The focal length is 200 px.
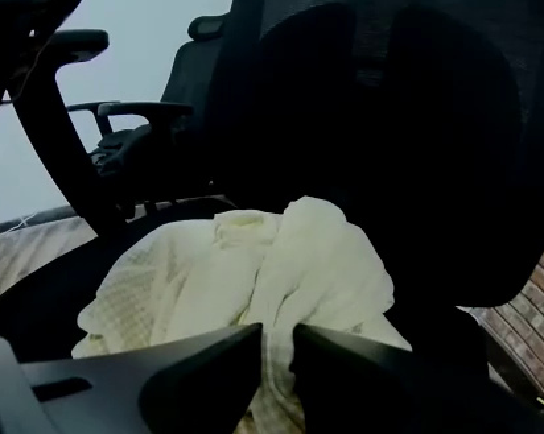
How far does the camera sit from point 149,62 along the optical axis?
2.729 ft

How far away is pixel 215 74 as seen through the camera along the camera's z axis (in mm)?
275

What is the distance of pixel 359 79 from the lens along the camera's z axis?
17.1cm

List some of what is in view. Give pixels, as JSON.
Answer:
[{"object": "seat", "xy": [34, 294]}]

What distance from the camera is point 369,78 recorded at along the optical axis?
0.544 ft

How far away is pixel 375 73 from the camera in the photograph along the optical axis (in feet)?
0.527

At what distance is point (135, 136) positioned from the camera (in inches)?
18.34

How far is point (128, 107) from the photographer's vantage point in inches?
13.57

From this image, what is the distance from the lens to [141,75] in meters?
0.840
